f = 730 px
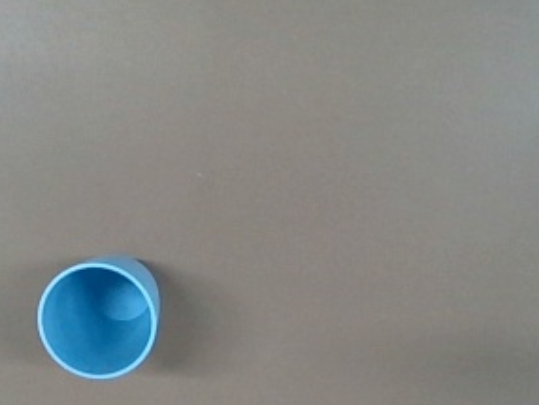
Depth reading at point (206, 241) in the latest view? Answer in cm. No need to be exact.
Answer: 57
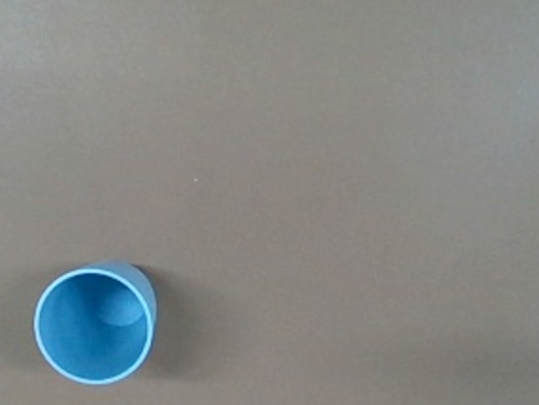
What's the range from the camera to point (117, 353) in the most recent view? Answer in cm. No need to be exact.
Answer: 52
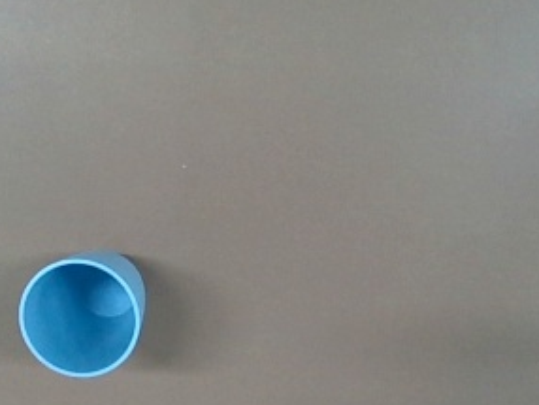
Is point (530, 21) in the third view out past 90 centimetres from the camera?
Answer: no
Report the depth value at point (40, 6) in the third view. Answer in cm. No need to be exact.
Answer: 54
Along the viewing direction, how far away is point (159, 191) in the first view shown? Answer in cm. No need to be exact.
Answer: 57
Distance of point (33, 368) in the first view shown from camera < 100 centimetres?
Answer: yes
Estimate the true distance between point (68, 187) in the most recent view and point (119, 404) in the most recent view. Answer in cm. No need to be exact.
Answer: 18
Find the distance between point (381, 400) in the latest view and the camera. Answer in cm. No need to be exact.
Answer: 58
